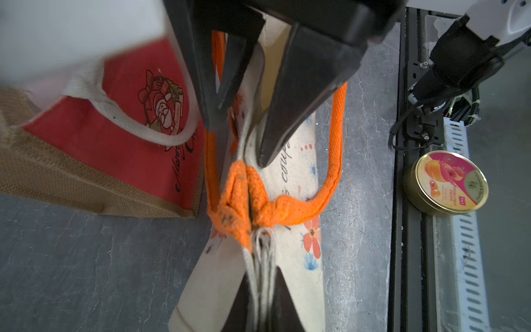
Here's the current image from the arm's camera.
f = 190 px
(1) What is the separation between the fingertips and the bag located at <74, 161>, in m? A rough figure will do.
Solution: 0.16 m
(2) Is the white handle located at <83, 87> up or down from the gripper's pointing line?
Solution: up
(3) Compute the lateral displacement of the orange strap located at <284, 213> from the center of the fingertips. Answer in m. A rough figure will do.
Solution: 0.01 m to the right
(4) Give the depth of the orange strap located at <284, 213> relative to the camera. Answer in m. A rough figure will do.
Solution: 0.10 m
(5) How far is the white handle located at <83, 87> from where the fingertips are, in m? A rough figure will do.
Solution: 0.16 m
